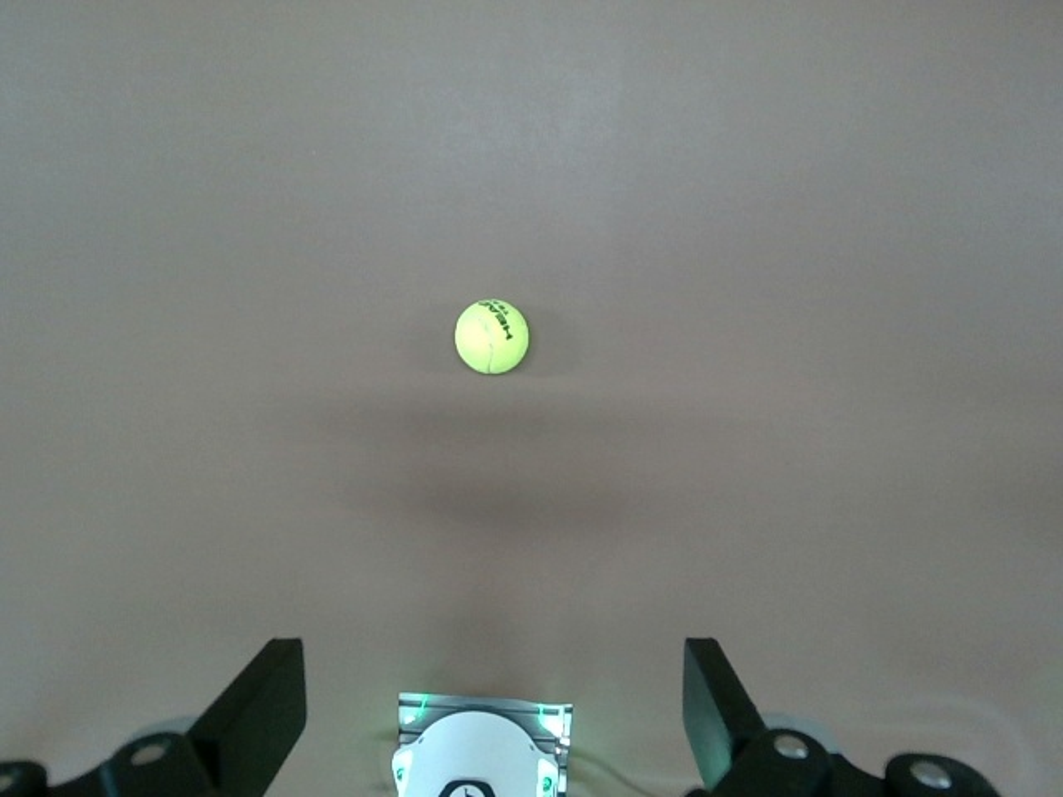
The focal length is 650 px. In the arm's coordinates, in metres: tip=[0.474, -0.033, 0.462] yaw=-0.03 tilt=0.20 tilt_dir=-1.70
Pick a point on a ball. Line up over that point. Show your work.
Ball: at (492, 327)
Spot straight below the gripper: (533, 333)
Offset right in the picture ~ -0.033 m
Offset up in the picture ~ 0.015 m
Picture right, in the arm's axes = (cos(yaw), sin(yaw)) = (cos(-0.03), sin(-0.03)) = (1.000, -0.030)
Picture up, in the arm's axes = (-sin(yaw), cos(yaw)) = (0.030, 1.000)
Move = offset right * picture right + offset up * picture up = -0.033 * (1.000, -0.030) + 0.015 * (0.030, 1.000) = (-0.033, 0.016) m
New position = tip + move = (0.474, -0.033) + (-0.033, 0.016) = (0.441, -0.017) m
Length of the move = sqrt((-0.033)**2 + 0.016**2) = 0.037 m
Already lined up (within 0.02 m)? 0.037 >= 0.02, so no
